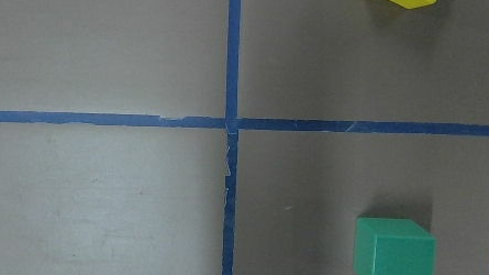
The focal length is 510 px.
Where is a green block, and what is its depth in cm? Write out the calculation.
Location: (393, 253)
Edge pixels: (354, 256), (434, 256)
Size in the image = 434 - 354 = 80 px
True size ≈ 6.4 cm
Depth = focal length * true size / size in the image = 510 * 6.4 / 80 = 40.8 cm
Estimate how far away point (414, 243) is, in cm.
40.1
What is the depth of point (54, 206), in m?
0.453
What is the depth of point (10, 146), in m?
0.448
